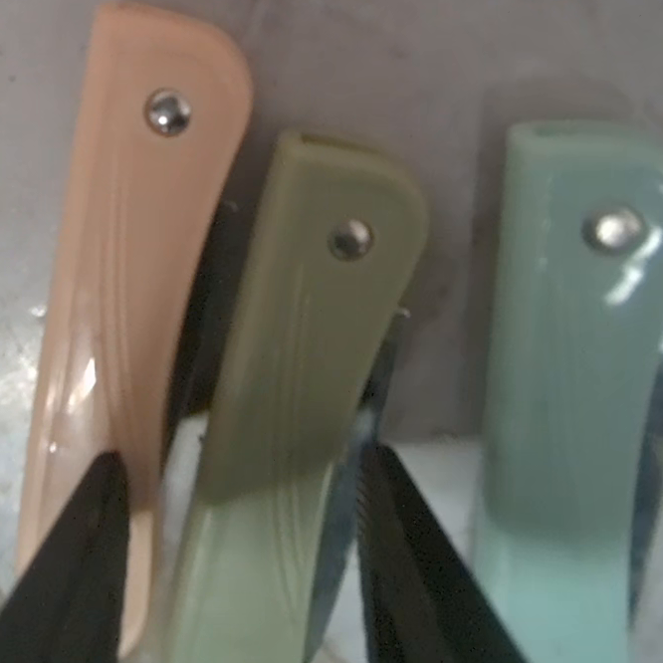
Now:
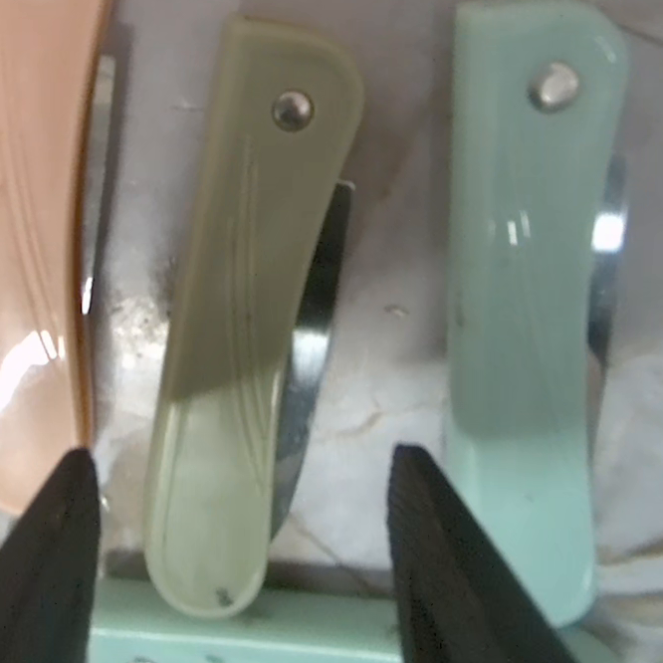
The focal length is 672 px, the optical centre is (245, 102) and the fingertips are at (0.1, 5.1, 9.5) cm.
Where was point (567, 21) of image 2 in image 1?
[631, 161]
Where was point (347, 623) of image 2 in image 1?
out of view
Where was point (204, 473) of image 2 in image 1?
[235, 612]
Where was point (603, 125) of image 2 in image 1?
out of view
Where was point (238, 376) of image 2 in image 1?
[275, 510]
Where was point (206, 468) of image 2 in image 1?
[237, 607]
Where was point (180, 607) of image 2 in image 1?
out of view
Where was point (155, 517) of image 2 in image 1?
[178, 651]
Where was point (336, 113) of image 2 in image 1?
[398, 245]
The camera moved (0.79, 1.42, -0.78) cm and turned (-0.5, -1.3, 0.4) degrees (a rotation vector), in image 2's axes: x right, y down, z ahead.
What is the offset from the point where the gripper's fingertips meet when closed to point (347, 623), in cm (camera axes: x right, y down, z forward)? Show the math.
Same point in image 1: out of view, so can't triangulate
Estimated depth: about 11.7 cm
Right of the camera: about 1.8 cm
Down from the camera: about 8.5 cm
From the fingertips = (right, down, depth) - fingertips = (1.8, 8.5, 11.7) - (0.1, 5.1, 9.5) = (1.7, 3.4, 2.2) cm
Between the fingers? no
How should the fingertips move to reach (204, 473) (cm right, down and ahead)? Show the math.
Same point in image 1: (235, 612)
Lens distortion: small
Corrected for the turn = (235, 612) rotated by (0.5, 1.3, -0.4) degrees = (254, 603)
Parallax in y = 603 - 473 = 130 px
Pixels from centre = 603 - 102 = 501 px
Depth = (focal length * move down - pixels from centre * move ahead) / parallax = (672 * 1.42 - 501 * (-0.78)) / 130 = (954.24 - (-390.78)) / 130 = 1345.02 / 130 = 10.3 cm
Right of the camera: about -0.6 cm
Down from the camera: about 5.3 cm
From the fingertips = (right, down, depth) - fingertips = (-0.6, 5.3, 10.3) - (0.1, 5.1, 9.5) = (-0.7, 0.2, 0.8) cm
Between the fingers? maybe
